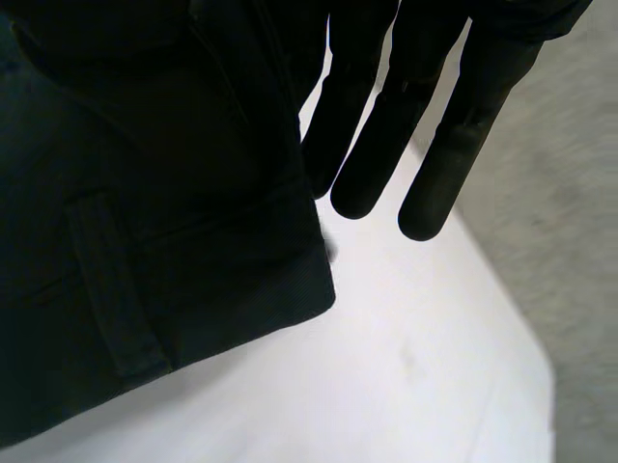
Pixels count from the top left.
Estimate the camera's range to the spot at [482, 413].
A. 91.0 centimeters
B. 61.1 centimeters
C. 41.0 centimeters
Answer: C
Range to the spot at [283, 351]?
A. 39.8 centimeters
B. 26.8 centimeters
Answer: B
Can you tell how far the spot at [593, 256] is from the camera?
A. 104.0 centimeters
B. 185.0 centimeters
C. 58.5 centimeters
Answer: C
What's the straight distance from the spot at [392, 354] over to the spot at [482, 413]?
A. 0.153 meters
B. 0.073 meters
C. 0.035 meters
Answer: A
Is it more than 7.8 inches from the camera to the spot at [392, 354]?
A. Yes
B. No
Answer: A
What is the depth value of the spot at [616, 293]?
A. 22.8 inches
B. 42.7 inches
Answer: A
